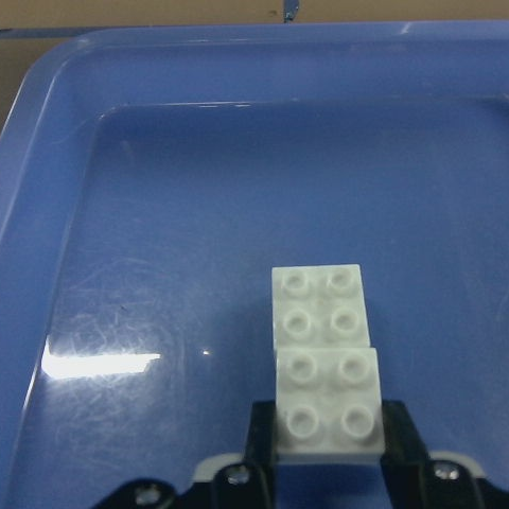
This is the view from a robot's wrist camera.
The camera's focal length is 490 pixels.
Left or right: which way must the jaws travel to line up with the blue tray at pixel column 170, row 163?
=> Left for the blue tray at pixel column 170, row 163.
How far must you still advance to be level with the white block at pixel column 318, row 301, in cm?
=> Estimated 1.5 cm.
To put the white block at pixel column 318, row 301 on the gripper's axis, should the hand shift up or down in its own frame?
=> Shift up.
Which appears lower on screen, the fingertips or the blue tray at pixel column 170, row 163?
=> In the image, the fingertips appear lower than the blue tray at pixel column 170, row 163.
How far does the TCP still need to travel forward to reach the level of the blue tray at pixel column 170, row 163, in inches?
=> Still 3.3 in.
